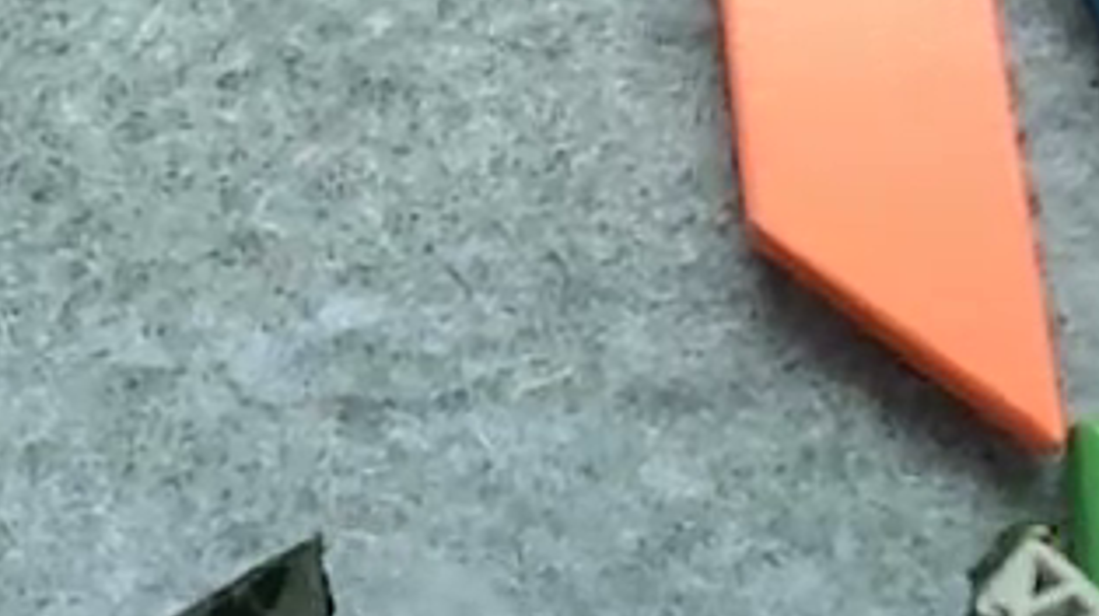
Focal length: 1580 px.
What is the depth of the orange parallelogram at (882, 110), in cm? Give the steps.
Actual span ≈ 2.5 cm
Edges: (736, 135), (1009, 89)
Apparent span = √((1009 - 736)² + (135 - 89)²) = 277 px
Distance = focal length × actual span / apparent span = 1580 × 2.5 / 277 = 14.3 cm
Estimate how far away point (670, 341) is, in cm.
15.6
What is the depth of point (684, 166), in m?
0.16
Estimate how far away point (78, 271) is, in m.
0.17
